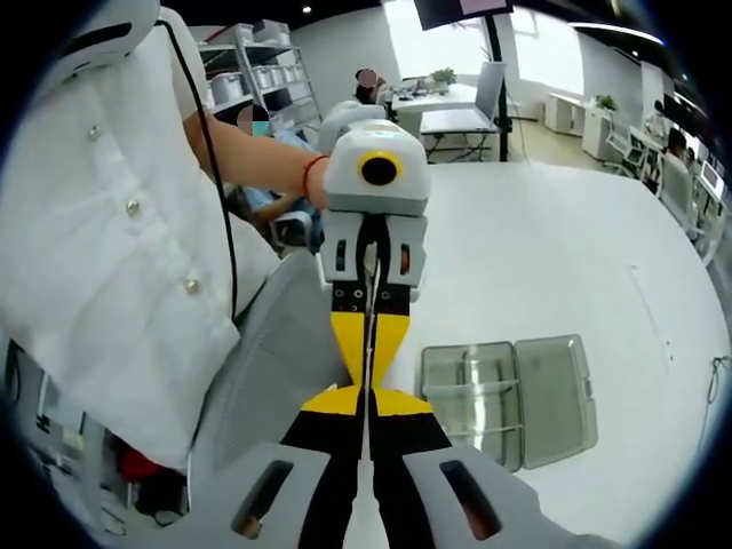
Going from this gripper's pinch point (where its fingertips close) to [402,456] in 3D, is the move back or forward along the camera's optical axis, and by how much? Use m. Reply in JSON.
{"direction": "back", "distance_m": 0.069}

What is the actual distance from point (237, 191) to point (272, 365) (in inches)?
45.77

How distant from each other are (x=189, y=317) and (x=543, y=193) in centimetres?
74.6

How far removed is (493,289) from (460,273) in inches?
2.55

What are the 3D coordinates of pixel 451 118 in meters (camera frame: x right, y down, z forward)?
(0.310, -0.594, 0.709)

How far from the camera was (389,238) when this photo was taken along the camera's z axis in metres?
0.174

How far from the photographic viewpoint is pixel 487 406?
0.245m

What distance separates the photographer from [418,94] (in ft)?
6.540

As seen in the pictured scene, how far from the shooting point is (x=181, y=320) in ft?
0.491

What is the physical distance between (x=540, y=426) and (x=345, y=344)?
0.843ft

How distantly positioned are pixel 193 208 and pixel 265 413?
0.768 feet

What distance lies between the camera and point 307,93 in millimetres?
2563

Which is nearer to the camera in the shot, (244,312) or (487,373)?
(244,312)

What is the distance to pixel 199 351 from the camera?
0.163 metres

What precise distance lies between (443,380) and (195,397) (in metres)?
0.285

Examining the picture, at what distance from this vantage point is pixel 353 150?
134 mm

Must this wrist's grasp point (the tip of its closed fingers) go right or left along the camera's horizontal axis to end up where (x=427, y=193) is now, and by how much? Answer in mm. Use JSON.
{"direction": "right", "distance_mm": 39}

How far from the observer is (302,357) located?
0.940 feet

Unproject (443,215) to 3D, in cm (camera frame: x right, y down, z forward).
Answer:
(16.9, -14.3, 50.7)

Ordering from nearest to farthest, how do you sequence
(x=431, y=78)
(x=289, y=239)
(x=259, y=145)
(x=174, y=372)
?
1. (x=174, y=372)
2. (x=259, y=145)
3. (x=289, y=239)
4. (x=431, y=78)

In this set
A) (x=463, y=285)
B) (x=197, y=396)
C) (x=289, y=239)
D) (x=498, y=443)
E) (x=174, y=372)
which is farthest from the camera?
(x=289, y=239)

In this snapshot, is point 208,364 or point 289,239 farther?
point 289,239

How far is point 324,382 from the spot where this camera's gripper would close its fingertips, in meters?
0.197

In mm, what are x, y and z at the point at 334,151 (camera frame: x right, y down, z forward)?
(-21, -84, 142)

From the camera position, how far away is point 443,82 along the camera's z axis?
6.919 ft

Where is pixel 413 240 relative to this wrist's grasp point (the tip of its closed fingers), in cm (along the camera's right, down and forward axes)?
(3.0, -9.0, 4.7)

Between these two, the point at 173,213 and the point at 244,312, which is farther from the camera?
the point at 244,312
